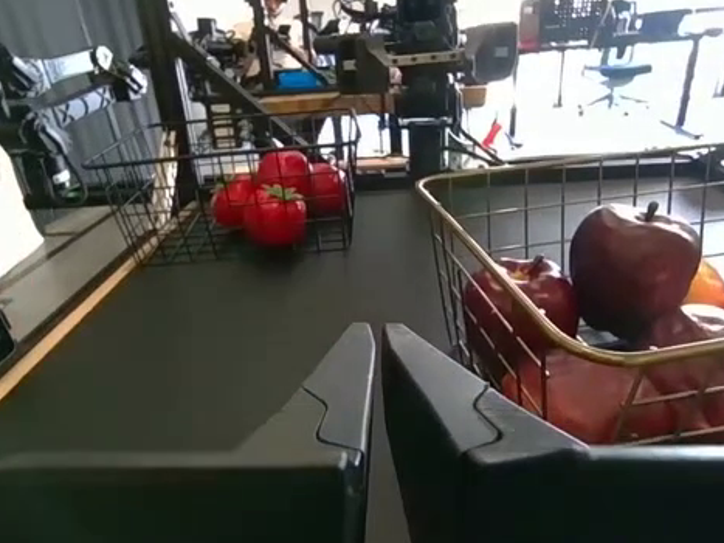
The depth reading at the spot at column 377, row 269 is 0.491 m.
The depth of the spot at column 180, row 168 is 0.702 m.
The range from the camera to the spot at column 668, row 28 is 2.846 m.
